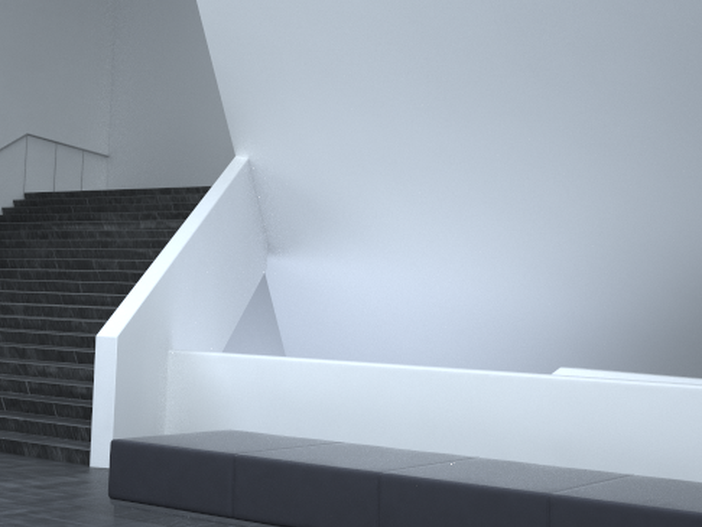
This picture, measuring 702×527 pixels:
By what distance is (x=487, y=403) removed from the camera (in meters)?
12.2

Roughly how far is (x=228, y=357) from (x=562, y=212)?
430cm

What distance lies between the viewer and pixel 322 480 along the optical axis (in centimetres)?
858

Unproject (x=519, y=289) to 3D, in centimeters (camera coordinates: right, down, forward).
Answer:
(214, 32, 1691)

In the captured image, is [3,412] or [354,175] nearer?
[3,412]

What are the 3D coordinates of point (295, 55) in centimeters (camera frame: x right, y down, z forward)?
(-68, -255, 1558)

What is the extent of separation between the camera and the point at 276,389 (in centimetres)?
1342

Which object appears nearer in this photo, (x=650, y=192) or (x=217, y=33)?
(x=650, y=192)

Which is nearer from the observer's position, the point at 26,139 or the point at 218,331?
the point at 218,331

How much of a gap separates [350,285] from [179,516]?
404 inches

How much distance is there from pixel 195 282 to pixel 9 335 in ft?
8.93

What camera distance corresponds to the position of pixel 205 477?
908 cm

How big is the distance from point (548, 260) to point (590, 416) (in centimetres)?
465

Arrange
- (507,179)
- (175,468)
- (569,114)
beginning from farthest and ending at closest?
(507,179) → (569,114) → (175,468)

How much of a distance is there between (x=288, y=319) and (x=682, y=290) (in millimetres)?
7926

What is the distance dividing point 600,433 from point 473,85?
4421 mm

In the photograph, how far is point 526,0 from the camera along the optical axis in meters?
12.8

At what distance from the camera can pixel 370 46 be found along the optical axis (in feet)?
48.1

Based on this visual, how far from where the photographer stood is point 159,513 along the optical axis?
9.31 meters

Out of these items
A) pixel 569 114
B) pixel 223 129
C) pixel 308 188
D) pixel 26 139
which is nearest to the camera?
pixel 569 114

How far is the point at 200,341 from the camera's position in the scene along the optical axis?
15636mm

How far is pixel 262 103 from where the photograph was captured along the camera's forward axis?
55.1 ft

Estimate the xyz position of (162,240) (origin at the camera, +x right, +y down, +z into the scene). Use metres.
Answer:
(-2.75, -0.33, 18.59)
